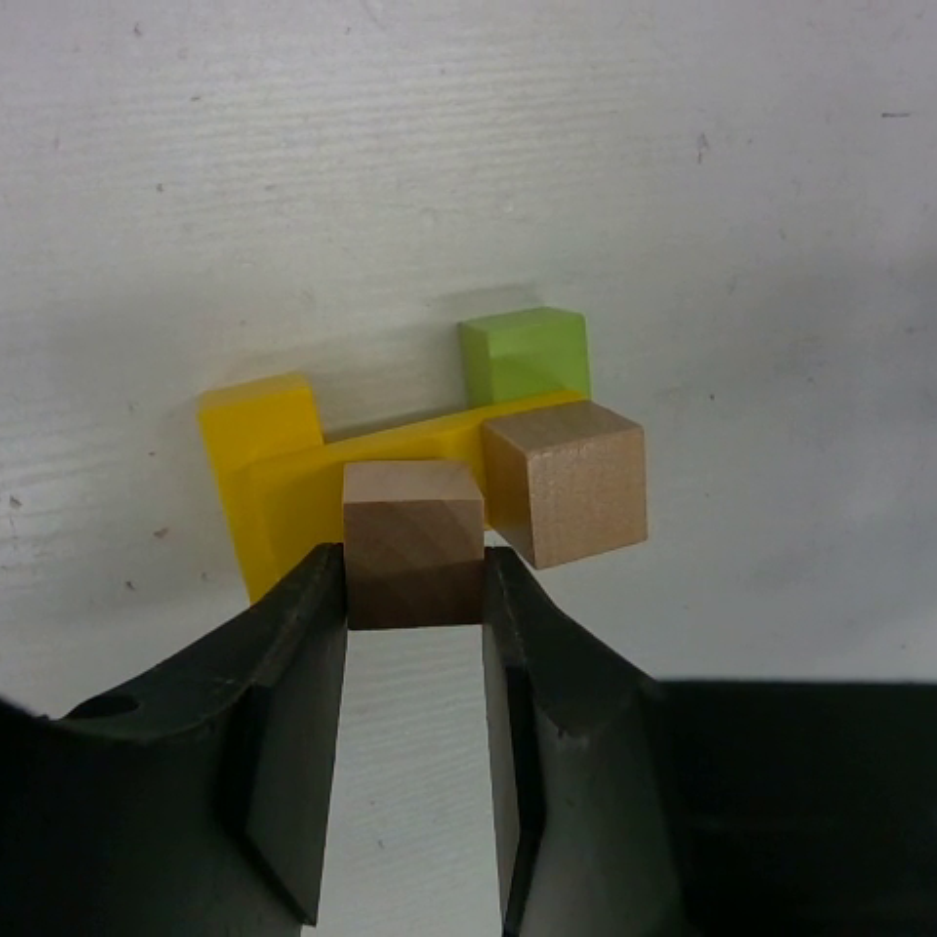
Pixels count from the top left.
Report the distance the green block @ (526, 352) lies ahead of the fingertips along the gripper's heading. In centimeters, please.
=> 5.8
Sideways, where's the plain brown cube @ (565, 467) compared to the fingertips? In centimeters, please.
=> right 3.0
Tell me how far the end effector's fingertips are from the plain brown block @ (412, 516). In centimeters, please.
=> 2.1
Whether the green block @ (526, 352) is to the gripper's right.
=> yes
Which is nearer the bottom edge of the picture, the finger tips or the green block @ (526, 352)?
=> the finger tips
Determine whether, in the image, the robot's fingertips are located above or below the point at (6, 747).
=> above
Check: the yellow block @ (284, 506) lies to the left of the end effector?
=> yes
